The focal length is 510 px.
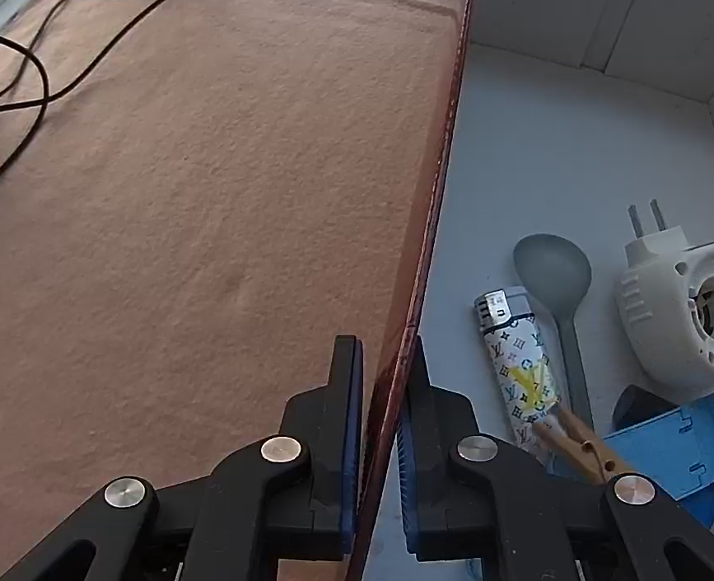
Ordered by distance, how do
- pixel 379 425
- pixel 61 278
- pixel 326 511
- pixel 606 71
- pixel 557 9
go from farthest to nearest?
1. pixel 606 71
2. pixel 557 9
3. pixel 61 278
4. pixel 379 425
5. pixel 326 511

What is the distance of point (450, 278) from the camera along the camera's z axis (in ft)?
0.706

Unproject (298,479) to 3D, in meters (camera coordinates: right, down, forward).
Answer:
(-0.010, 0.032, 0.081)

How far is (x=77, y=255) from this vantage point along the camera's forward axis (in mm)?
219

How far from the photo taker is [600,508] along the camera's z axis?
69mm

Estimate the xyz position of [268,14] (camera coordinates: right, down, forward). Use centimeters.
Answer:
(-6.1, -18.0, 29.6)

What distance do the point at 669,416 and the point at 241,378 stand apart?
17.0cm

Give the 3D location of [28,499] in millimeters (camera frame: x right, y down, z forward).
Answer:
(-139, 95, 171)

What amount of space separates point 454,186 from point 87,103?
22.2cm

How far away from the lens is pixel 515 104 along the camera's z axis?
0.857ft

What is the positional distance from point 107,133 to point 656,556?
29.5cm

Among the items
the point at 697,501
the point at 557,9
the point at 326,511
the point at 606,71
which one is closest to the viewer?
the point at 326,511

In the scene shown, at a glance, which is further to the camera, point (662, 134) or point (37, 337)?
point (662, 134)

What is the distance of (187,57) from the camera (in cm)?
27.8

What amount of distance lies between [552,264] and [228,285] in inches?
5.65

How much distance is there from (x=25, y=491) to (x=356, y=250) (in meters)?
0.185

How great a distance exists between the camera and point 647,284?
17.4 cm

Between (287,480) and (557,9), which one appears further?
(557,9)

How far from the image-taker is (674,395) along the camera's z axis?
0.187m

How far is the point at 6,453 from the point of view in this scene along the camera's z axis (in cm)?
17.8

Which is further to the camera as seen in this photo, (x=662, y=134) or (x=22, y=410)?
(x=662, y=134)

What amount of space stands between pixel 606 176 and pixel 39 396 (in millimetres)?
298

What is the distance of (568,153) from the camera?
0.247 meters
